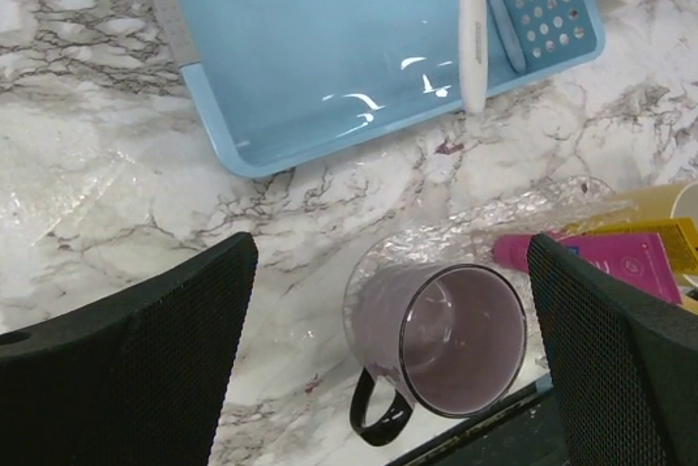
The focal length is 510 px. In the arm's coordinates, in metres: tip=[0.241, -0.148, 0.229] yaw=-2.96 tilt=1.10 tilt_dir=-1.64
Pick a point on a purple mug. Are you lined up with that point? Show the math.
Purple mug: pixel (437, 330)
Going straight down, the gripper lands at: (260, 256)
Error right in the picture ≈ 0.129 m
Error up in the picture ≈ -0.054 m
Picture right, in the arm's axes = (cos(yaw), sin(yaw)) = (cos(-2.96), sin(-2.96)) = (-0.984, -0.181)
Picture up, in the arm's axes = (-sin(yaw), cos(yaw)) = (0.181, -0.984)
Move = error right · picture right + error up · picture up = 0.129 · (-0.984, -0.181) + (-0.054) · (0.181, -0.984) = (-0.137, 0.030) m
Goal = tip + move = (0.241, -0.148) + (-0.137, 0.030) = (0.104, -0.118) m
Length of the move = √((-0.137)² + 0.030²) = 0.140 m
Lined up (within 0.02 m)? 0.140 ≥ 0.02, so no
